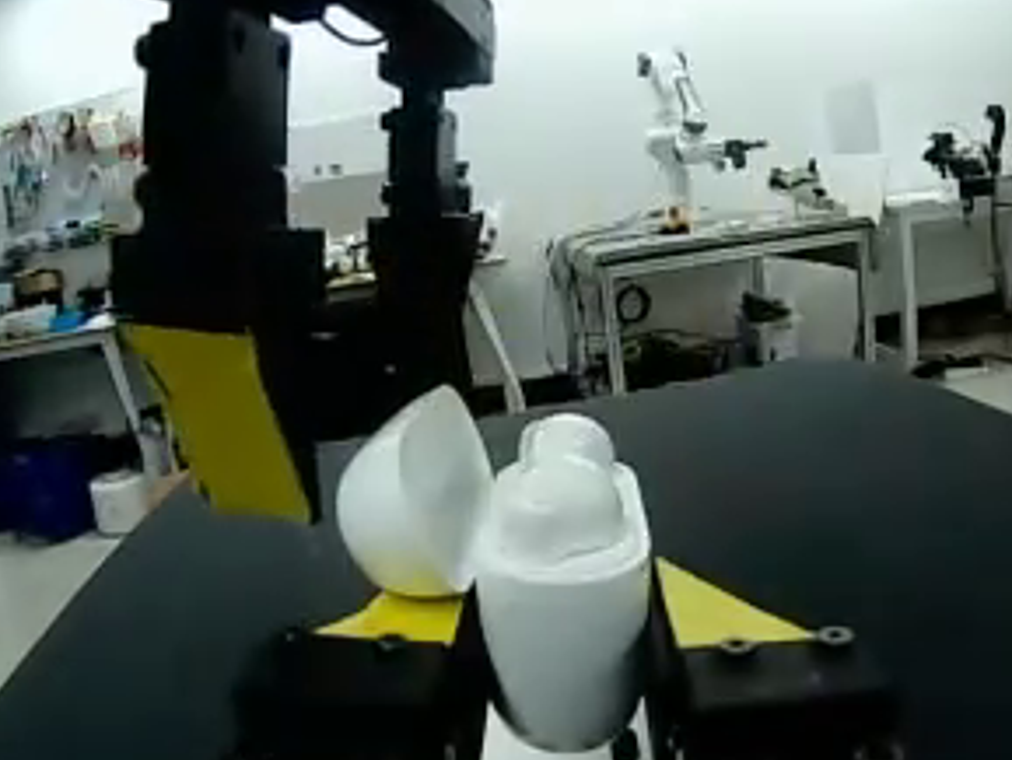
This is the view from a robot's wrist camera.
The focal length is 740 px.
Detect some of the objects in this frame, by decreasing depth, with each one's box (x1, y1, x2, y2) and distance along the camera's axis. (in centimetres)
- white workbench: [882, 189, 1012, 371], 274.0 cm
- white workbench: [564, 214, 879, 396], 241.3 cm

